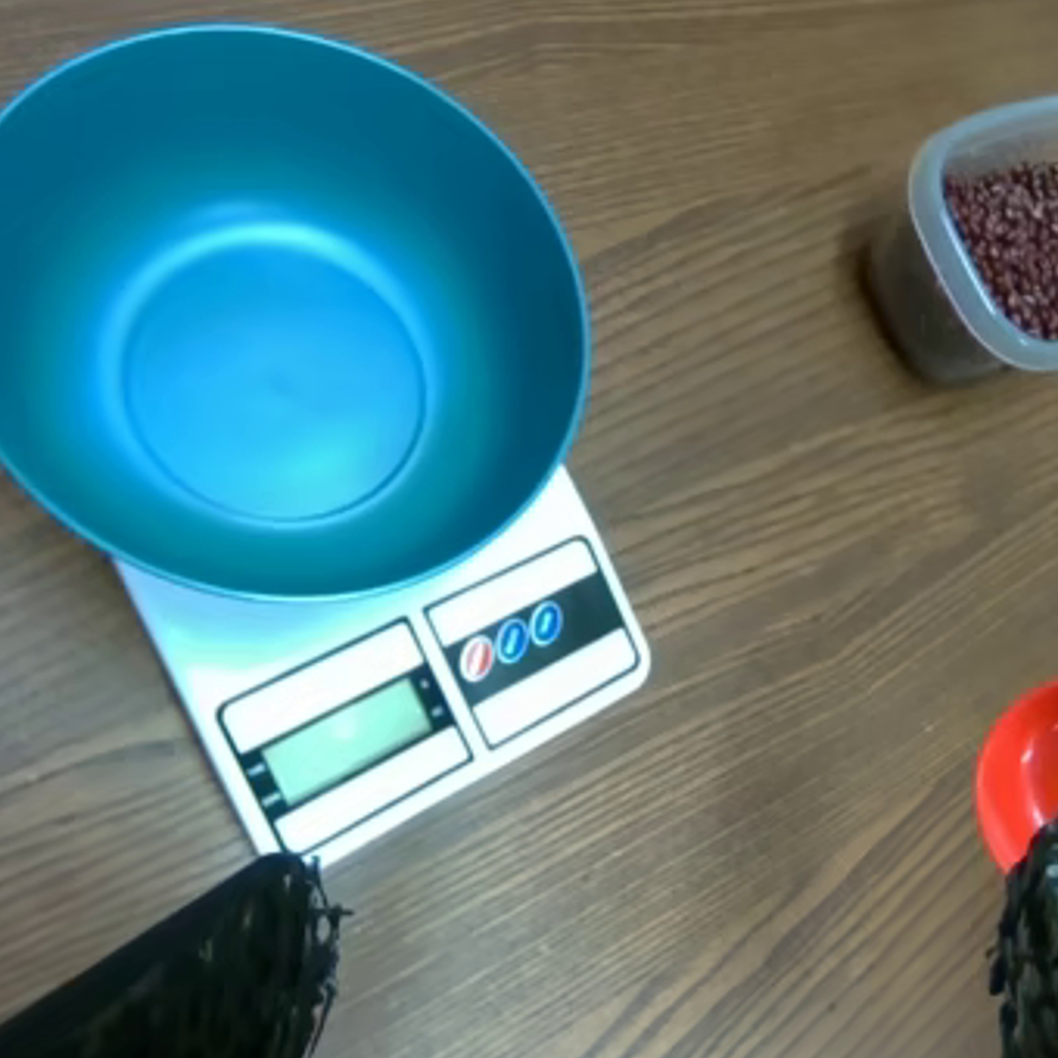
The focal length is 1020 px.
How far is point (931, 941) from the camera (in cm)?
43.1
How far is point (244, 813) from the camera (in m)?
0.32
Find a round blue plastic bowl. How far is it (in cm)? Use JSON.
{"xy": [259, 303], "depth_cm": 33.0}
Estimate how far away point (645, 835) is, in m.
0.39
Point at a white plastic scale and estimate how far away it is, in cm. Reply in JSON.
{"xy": [365, 701], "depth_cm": 33.8}
